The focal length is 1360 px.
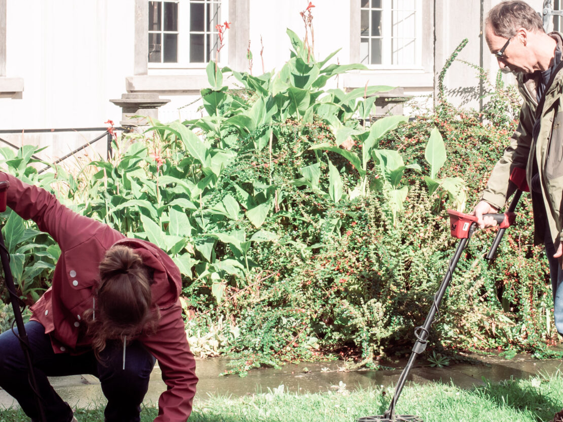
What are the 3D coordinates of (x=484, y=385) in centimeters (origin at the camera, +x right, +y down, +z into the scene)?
(89, 76, 597)

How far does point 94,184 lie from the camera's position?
7.73 metres

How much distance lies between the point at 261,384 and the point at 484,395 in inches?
41.3

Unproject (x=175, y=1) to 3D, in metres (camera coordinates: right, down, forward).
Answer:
(-1.15, -2.27, 14.67)

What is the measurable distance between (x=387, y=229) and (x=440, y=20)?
8.10 feet

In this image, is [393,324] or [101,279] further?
[393,324]

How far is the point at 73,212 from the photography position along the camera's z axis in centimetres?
446

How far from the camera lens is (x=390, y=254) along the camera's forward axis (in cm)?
653

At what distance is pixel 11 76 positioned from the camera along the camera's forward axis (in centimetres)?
1315

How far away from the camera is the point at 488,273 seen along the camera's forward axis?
6.69m

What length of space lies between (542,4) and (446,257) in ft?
8.40

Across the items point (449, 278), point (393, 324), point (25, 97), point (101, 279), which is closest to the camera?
point (101, 279)

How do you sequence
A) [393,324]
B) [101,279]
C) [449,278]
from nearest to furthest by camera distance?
1. [101,279]
2. [449,278]
3. [393,324]

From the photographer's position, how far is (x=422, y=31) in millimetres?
16949

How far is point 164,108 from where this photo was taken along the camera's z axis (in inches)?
546

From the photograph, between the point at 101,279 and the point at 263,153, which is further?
the point at 263,153

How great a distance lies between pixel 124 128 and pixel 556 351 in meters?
4.70

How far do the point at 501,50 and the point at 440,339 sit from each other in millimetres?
2120

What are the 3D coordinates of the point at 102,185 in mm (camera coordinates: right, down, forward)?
(-1013, -148, 7754)

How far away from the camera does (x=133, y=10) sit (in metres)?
14.1

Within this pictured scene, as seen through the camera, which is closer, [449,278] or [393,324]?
[449,278]

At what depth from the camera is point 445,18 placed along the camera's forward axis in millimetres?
8748

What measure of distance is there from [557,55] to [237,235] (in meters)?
2.39
